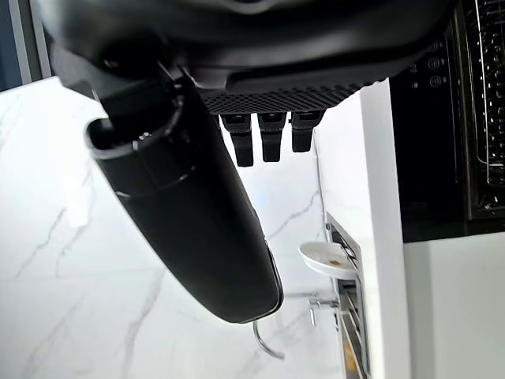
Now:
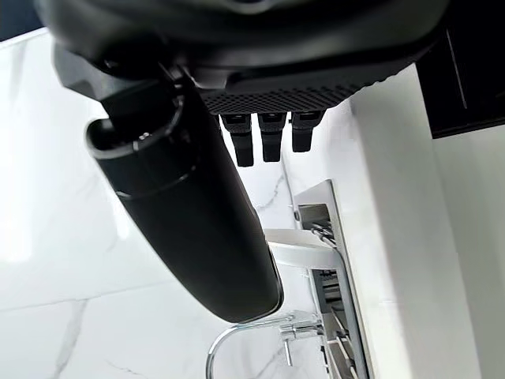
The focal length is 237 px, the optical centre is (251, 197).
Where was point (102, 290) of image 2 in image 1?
hidden
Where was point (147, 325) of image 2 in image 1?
hidden
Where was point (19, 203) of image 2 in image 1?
hidden
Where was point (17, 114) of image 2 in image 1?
hidden
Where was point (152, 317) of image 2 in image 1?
hidden
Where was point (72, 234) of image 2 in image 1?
hidden
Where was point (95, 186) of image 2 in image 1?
hidden
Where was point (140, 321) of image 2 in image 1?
hidden
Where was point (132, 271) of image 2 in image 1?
hidden
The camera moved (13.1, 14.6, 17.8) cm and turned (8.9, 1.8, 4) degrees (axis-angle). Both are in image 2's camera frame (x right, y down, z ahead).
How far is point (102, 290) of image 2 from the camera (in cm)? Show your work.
Match in image 1: hidden, so can't triangulate
Depth by eye ≈ 66.1 cm
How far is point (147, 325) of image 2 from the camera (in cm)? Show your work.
Match in image 1: hidden, so can't triangulate
Depth by eye ≈ 63.7 cm
